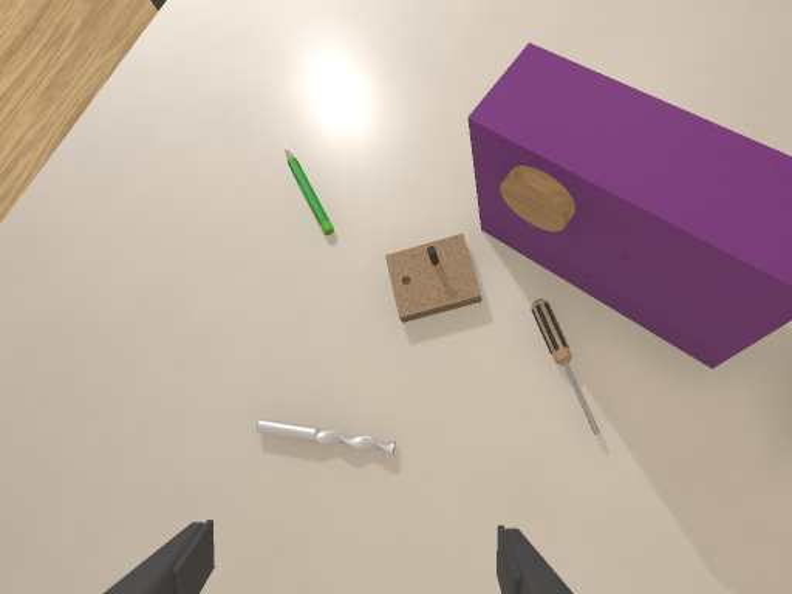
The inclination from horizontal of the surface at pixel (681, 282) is 90°.
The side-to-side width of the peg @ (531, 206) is 4.7 centimeters.
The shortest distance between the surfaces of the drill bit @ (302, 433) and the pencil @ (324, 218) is 16.6 centimeters.
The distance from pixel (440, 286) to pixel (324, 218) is 12.7 centimeters.
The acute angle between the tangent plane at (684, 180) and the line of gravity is 90°.
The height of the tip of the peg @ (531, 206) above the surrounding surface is 1.1 centimeters.
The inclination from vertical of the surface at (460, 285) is 90°.
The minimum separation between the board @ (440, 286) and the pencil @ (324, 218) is 5.9 centimeters.
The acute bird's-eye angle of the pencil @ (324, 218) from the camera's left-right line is 63°.
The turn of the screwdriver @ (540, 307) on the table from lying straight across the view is 72°.
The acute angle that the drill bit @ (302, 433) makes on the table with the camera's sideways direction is 9°.
